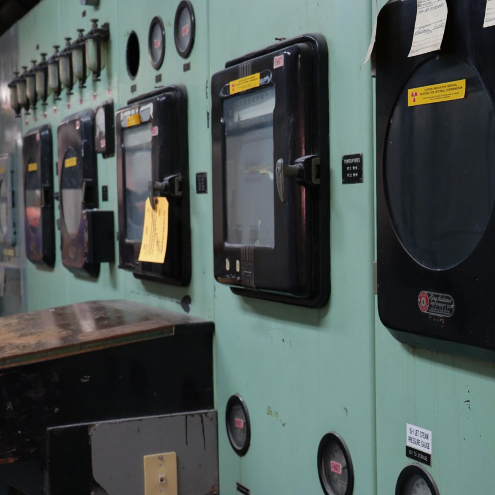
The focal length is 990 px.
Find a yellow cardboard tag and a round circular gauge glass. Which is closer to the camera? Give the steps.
Yellow cardboard tag: at (154, 232), depth ≈ 221.0 cm
Round circular gauge glass: at (441, 167), depth ≈ 140.5 cm
Compare the depths: 140.5 < 221.0
Answer: round circular gauge glass
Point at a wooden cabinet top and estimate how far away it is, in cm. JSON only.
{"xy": [63, 333], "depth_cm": 201.2}
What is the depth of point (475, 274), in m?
1.348
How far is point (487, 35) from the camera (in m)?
1.328
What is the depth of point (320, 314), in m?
1.741
